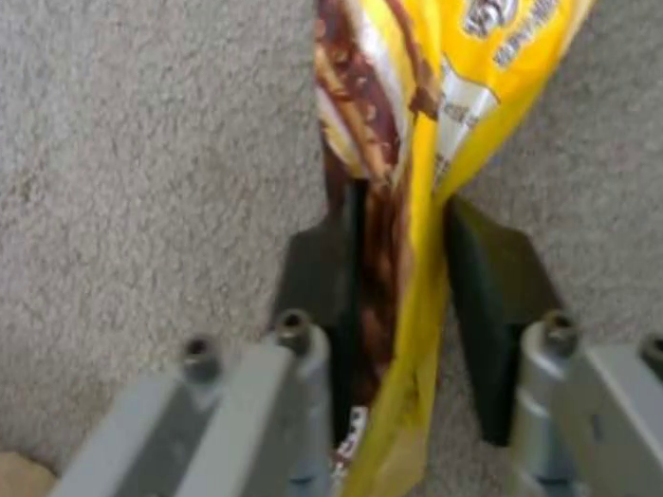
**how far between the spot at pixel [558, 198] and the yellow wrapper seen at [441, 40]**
4.4 centimeters

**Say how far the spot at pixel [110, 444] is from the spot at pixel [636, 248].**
11.7 centimeters

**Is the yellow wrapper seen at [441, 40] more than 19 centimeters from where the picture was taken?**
nope

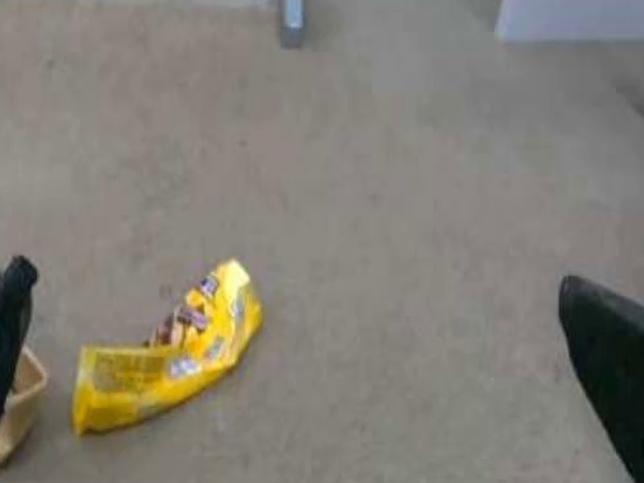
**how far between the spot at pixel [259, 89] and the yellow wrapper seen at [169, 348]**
46.4 centimeters

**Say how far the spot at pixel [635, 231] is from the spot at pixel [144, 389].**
64.2 centimeters

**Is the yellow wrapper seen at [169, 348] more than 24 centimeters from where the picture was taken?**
yep

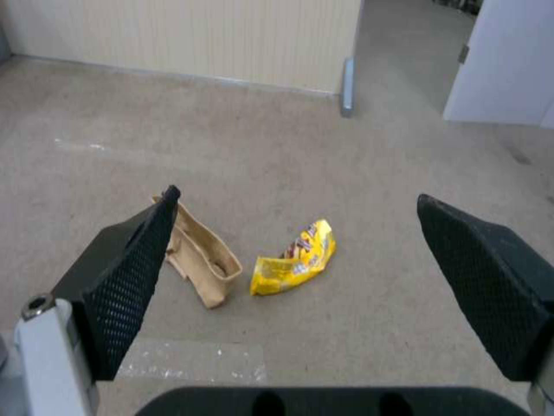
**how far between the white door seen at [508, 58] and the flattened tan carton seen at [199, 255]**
114.5 centimeters

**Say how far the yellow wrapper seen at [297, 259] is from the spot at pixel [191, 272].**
19.2 centimeters

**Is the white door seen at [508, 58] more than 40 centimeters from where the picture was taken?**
yep

